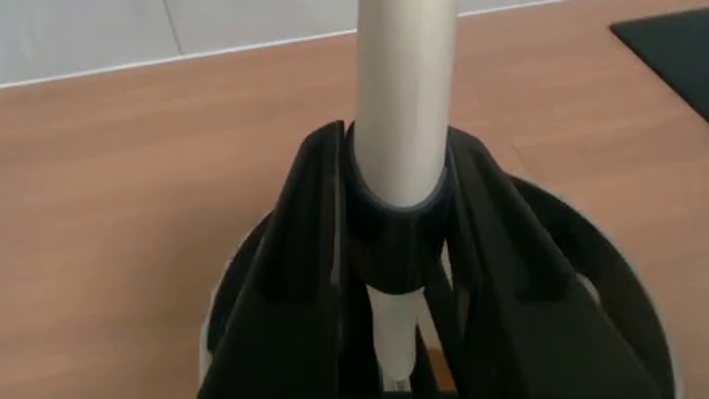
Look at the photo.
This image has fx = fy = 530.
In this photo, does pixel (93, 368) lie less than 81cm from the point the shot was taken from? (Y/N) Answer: Y
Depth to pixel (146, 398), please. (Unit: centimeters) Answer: 33.2cm
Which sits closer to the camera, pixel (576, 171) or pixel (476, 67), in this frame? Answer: pixel (576, 171)
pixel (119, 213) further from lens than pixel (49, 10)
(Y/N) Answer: N
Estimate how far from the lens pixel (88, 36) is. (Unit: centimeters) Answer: 58.1cm
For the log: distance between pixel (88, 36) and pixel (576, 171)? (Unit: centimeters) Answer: 53.6cm
